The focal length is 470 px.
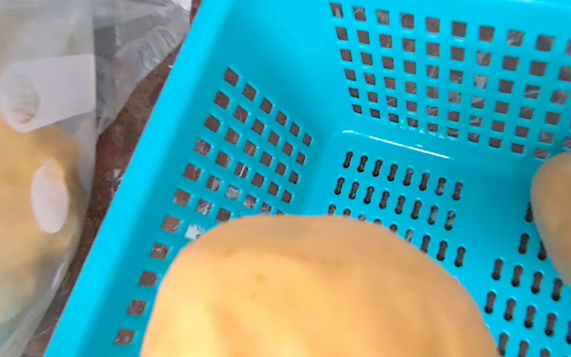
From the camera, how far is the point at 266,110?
23.2 centimetres

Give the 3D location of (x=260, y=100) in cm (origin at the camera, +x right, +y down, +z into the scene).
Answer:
(-1.1, -3.5, 22.2)

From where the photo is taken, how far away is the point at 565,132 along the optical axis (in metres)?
0.19

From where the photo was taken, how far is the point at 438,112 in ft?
0.73

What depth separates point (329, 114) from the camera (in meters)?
0.26

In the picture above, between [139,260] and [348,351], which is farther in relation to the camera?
[139,260]

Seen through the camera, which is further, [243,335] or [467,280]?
[467,280]

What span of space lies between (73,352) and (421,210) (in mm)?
165

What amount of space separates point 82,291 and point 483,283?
176mm

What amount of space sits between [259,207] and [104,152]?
6.01 inches

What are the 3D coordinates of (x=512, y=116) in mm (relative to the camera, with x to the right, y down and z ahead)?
(103, -26, 200)

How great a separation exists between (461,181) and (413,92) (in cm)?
5.5

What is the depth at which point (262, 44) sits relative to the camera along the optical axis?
212mm

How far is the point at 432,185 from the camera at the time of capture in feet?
0.81

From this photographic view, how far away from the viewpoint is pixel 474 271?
23.0cm

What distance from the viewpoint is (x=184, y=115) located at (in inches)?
7.54

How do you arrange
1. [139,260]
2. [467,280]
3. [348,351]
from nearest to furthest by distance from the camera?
[348,351] < [139,260] < [467,280]

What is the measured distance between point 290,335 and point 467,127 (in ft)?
0.62

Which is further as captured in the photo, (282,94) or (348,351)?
(282,94)

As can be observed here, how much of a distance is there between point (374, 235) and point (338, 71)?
0.17 metres

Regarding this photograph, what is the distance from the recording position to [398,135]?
253 mm

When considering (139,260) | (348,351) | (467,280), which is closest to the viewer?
(348,351)

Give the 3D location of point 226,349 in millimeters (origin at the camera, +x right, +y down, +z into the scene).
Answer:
(-7, 20, 63)
